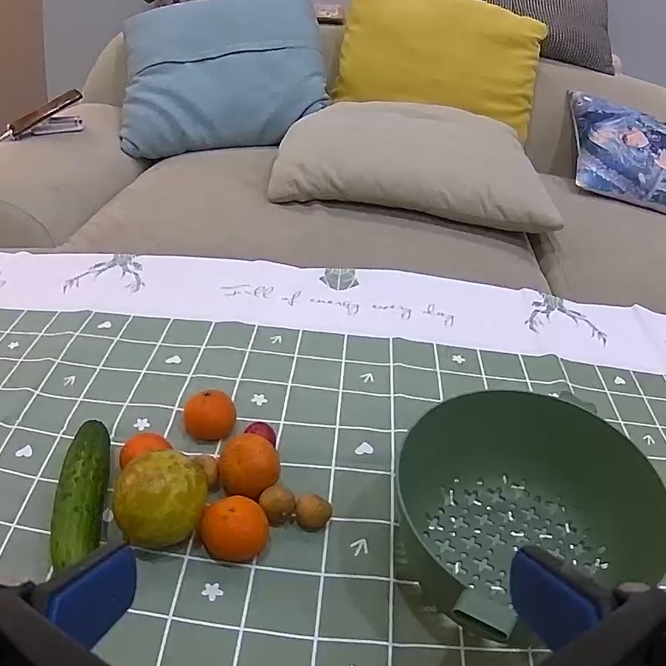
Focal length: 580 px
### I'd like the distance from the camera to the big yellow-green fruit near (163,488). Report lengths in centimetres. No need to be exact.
Maybe 36 cm.

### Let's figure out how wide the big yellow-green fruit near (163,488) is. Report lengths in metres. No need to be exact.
Approximately 0.06 m.

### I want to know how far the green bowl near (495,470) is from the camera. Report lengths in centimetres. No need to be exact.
It's roughly 45 cm from the lens.

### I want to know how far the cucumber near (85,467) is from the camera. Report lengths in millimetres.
Maybe 401 mm.

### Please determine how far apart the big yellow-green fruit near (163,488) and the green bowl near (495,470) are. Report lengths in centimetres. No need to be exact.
I get 25 cm.

